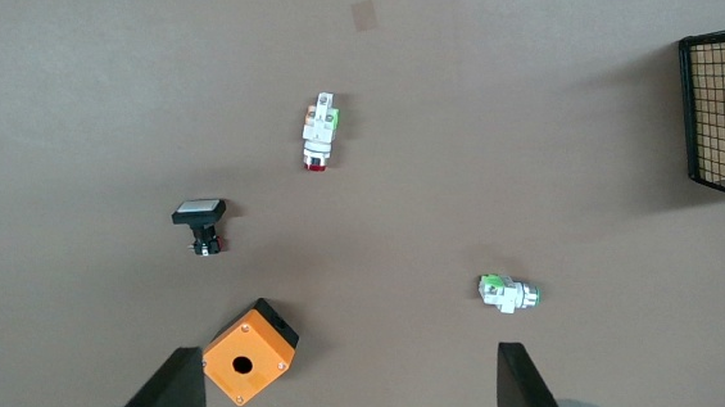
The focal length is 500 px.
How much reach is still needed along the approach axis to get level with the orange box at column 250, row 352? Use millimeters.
349

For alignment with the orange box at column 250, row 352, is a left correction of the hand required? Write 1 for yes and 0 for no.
1

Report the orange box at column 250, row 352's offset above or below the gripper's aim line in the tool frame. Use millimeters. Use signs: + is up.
-164

